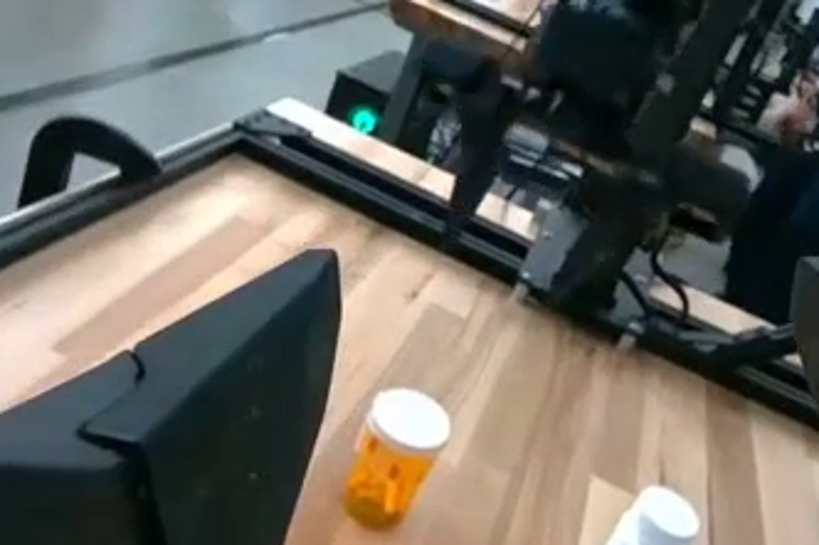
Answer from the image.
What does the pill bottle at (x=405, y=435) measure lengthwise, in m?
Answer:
0.078 meters
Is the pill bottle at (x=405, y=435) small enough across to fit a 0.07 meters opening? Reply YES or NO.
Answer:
YES
